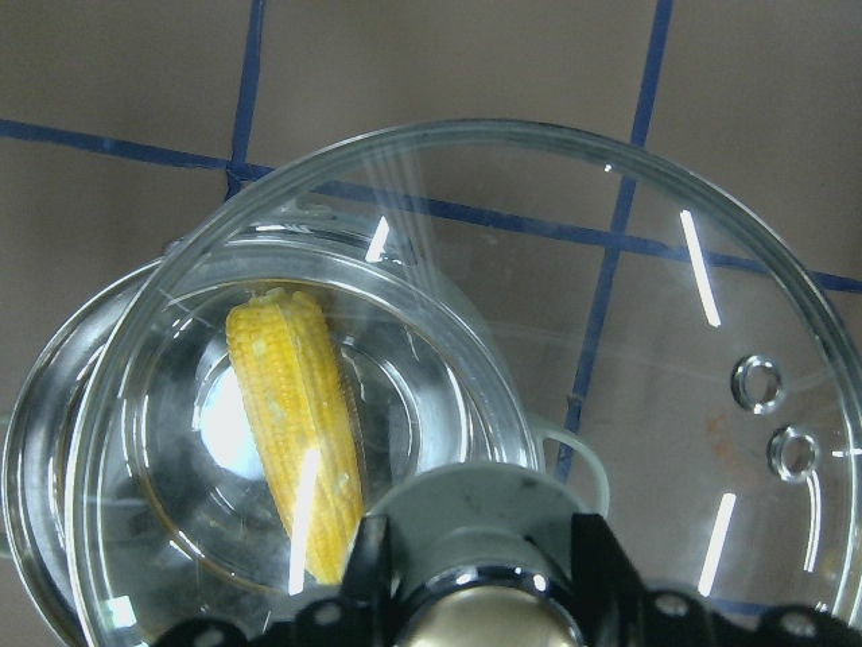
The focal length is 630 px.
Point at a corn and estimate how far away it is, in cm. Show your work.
Pixel: (279, 347)
Edge pixels: (258, 449), (349, 423)
Size in the image = √((349 - 258)² + (449 - 423)²) = 95 px
Actual size ≈ 4.8 cm
Distance = focal length · actual size / size in the image = 630 · 4.8 / 95 = 31.8 cm
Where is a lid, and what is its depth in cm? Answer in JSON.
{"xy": [450, 245], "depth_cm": 39.9}
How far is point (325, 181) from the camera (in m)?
0.195
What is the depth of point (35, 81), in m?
0.372
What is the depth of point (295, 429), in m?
0.317
